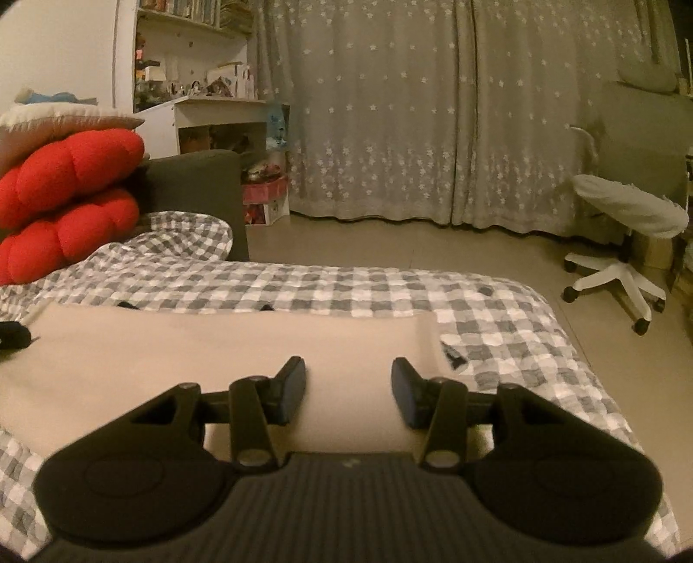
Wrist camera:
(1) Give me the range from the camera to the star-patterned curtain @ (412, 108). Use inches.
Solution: 58.8 in
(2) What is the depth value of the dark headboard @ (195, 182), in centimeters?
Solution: 56.0 cm
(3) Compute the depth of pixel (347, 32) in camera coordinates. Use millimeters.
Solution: 1354 mm
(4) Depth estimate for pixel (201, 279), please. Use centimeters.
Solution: 33.8 cm
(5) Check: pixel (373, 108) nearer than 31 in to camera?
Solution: No
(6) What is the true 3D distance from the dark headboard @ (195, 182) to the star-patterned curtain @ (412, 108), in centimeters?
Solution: 135.0 cm
